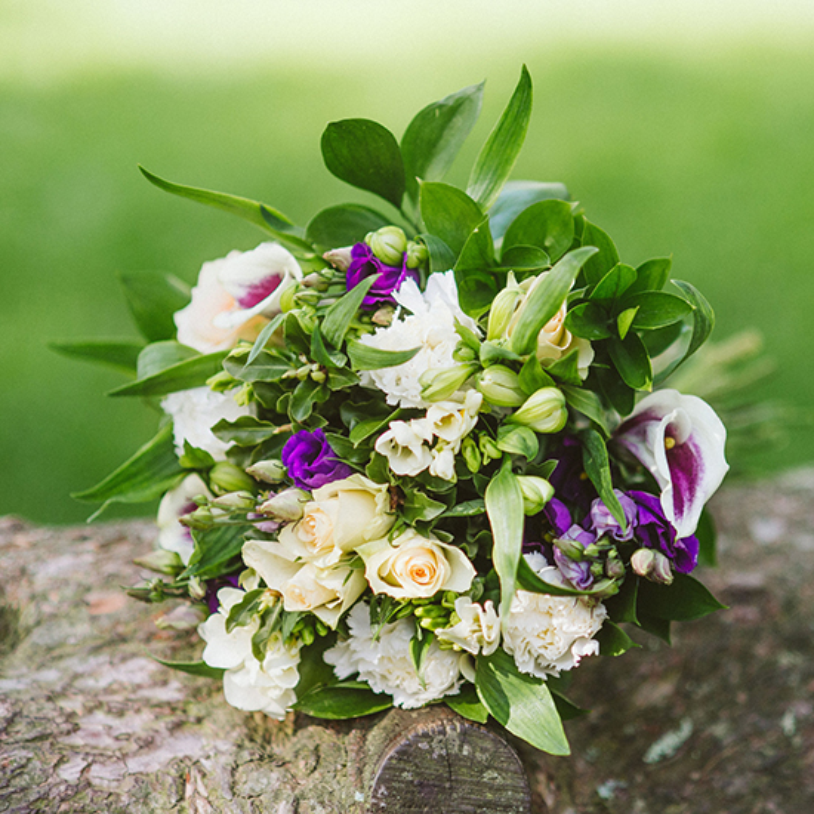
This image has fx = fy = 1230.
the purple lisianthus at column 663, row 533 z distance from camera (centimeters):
57
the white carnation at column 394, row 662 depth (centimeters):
58
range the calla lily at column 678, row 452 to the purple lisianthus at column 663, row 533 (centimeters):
4
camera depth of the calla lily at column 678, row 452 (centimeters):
58
